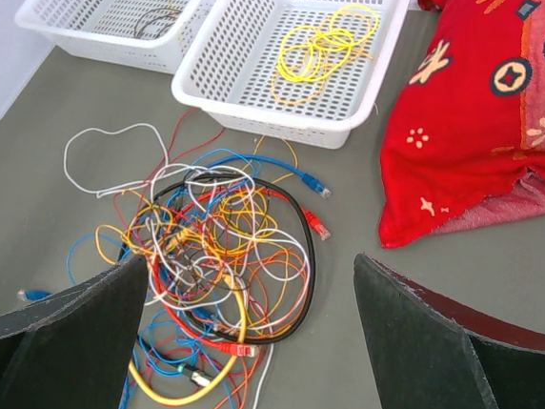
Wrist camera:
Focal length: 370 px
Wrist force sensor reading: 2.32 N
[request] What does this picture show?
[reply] A tangled pile of colourful cables lies on a grey surface between two dark gripper fingers, with white baskets and a red patterned fabric item nearby.
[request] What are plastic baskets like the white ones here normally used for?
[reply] Holding and sorting items
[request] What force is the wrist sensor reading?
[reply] 2.32 N
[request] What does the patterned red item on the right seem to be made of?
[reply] It seems to be made of fabric.
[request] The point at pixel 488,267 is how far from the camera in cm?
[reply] 42.4 cm
